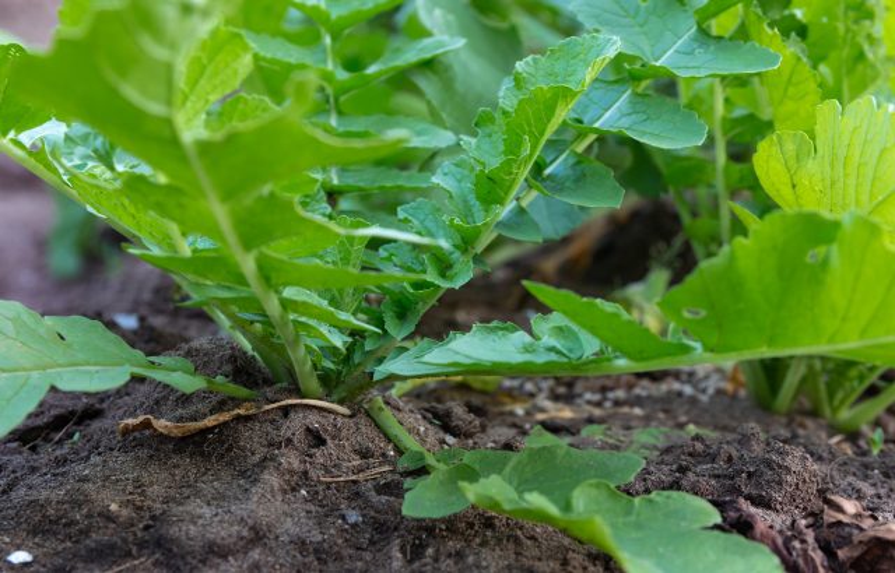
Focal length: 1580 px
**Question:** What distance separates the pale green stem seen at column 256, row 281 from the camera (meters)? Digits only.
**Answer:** 0.565

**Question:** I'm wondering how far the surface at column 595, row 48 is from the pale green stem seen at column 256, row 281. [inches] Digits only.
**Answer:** 6.8

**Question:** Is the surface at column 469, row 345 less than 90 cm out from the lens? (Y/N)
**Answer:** Y

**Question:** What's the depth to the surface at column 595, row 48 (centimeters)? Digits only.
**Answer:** 63.5

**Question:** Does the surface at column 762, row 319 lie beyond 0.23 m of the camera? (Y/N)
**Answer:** Y

